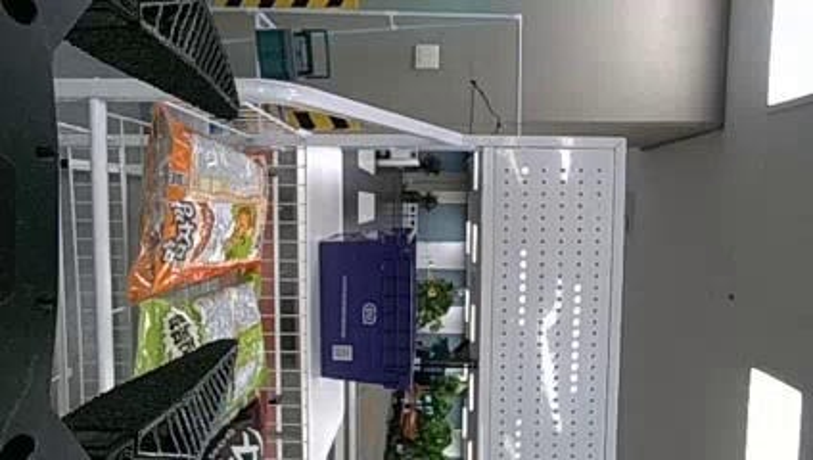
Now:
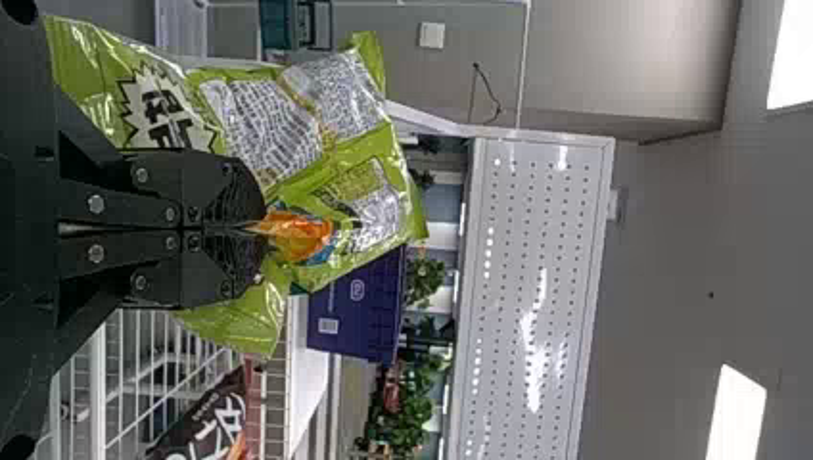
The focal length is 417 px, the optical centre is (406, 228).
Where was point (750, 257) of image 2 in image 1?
[768, 255]
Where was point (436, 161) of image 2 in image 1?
[438, 181]
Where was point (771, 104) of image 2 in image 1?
[772, 100]
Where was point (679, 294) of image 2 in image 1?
[698, 297]
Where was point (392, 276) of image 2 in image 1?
[404, 298]
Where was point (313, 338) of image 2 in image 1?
[327, 366]
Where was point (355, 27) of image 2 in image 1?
[352, 55]
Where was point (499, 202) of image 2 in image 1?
[512, 211]
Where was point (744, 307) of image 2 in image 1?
[768, 307]
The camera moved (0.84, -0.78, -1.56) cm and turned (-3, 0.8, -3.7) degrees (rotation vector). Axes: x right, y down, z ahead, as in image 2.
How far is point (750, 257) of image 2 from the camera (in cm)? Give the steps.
In image 1: (768, 255)
Lens distortion: small
Without the rotation = (768, 255) rotated by (3, -0.8, 3.7) degrees = (755, 256)
Parallax in x = 755 - 750 = 5 px, too small to triangulate
Depth: about 183.9 cm
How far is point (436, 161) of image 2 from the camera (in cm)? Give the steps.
In image 1: (438, 181)
Lens distortion: small
Without the rotation = (438, 181) rotated by (3, -0.8, 3.7) degrees = (436, 161)
Parallax in x = 436 - 436 = 0 px, too small to triangulate
Depth: about 1140.2 cm
